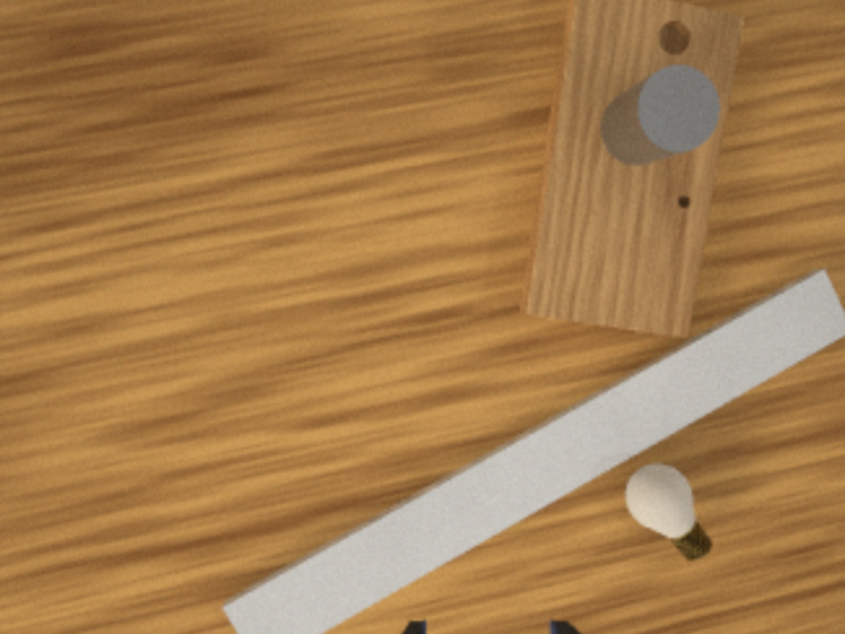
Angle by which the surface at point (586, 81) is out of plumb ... 90 deg
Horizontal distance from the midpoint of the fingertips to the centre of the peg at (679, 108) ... 5.6 inches
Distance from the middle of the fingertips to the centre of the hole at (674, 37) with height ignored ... 6.8 inches
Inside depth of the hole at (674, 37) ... 0.2 inches
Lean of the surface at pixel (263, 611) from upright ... 90 deg
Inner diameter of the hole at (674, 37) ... 0.4 inches
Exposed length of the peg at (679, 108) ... 1.4 inches
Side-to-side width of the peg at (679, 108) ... 1.0 inches
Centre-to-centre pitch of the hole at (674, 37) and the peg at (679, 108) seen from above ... 1.3 inches
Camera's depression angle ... 84 deg
